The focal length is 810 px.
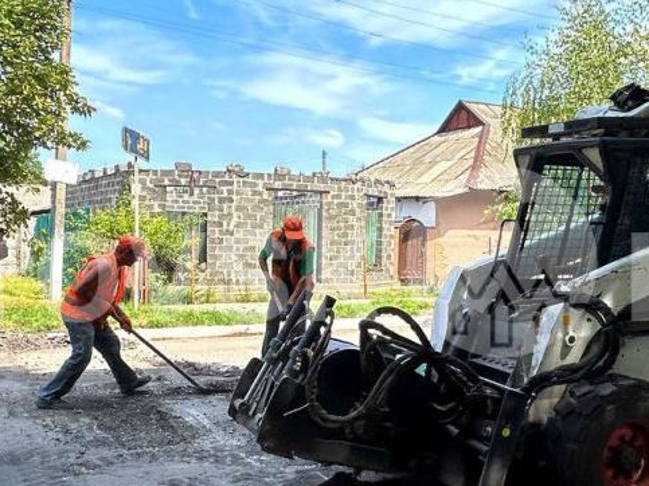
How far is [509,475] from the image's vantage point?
396 centimetres

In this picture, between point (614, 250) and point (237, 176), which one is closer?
point (614, 250)

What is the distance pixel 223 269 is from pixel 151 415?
1225 centimetres

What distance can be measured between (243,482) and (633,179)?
2851 mm

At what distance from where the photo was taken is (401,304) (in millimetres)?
16564

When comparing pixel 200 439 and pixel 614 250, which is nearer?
pixel 614 250

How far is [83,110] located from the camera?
12.6 meters

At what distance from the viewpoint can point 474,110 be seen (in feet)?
115

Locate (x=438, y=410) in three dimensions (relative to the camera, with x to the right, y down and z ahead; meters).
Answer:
(0.59, 0.86, 4.12)

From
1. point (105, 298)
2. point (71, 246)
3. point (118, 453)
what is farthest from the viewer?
point (71, 246)

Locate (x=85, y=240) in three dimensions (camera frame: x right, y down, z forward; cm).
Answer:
(-510, -4, 1748)

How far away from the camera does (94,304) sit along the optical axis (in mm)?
6801

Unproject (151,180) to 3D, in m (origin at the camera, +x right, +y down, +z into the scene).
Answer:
(-3.82, -1.38, 18.05)

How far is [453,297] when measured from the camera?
510cm

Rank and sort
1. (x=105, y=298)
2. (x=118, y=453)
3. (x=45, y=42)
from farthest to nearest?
(x=45, y=42)
(x=105, y=298)
(x=118, y=453)

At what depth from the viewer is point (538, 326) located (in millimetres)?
4105

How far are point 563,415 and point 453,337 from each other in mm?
1295

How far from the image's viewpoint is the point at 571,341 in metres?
4.03

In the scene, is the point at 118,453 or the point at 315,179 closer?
the point at 118,453

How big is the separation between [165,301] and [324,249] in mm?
4711

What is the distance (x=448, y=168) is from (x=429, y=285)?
7195 millimetres

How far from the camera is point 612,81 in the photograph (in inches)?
585

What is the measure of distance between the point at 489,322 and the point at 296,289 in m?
2.98
